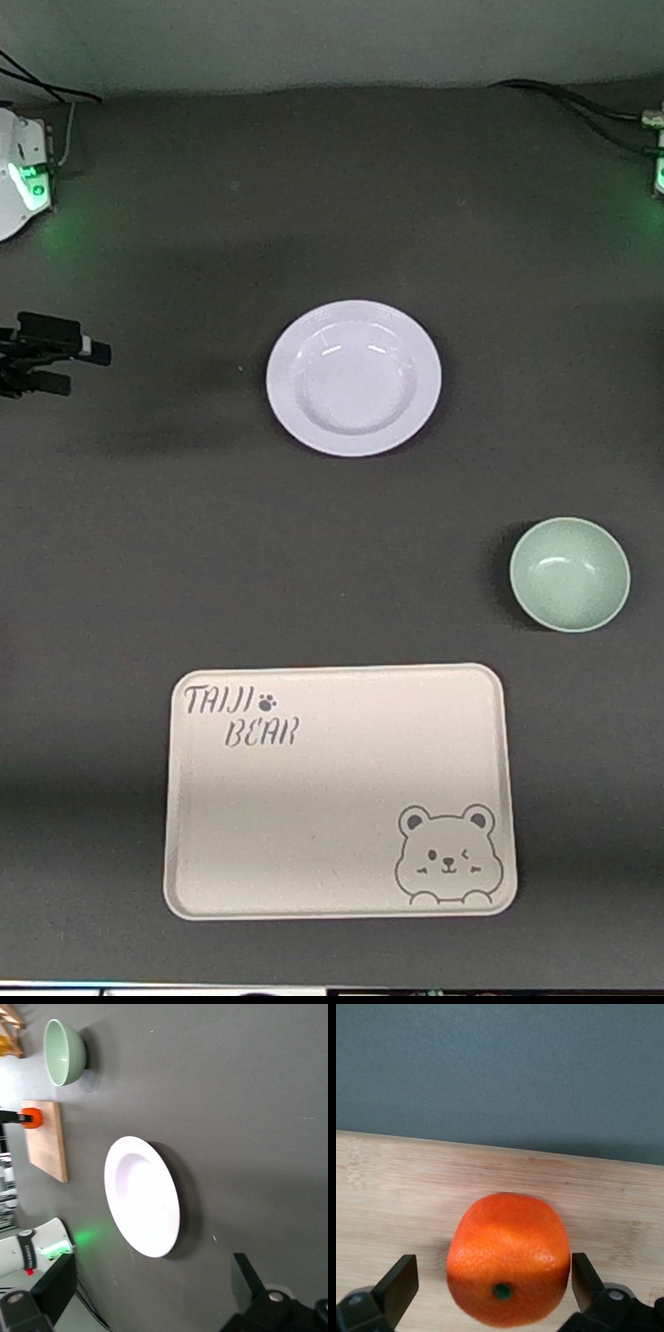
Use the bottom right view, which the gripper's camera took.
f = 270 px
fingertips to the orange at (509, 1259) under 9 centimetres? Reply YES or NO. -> YES
